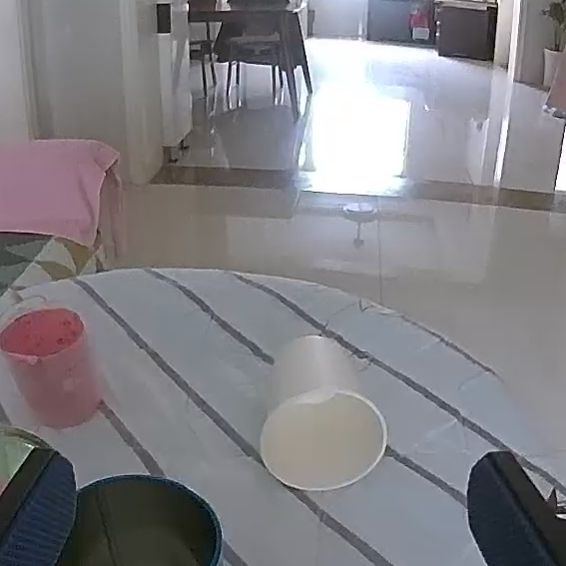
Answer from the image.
Tap the pink cup at column 43, row 343 on its side nearest the white paper cup at column 326, row 429. Does it scoot right or left as the camera sees it?
left

Would a line sliding down from the top of the photo reach the pink cup at column 43, row 343 before the white paper cup at column 326, row 429?
yes

If a cloth were dragged sideways across the view toward the right, which would be the final one it met, the white paper cup at column 326, row 429 or the pink cup at column 43, row 343?
the white paper cup

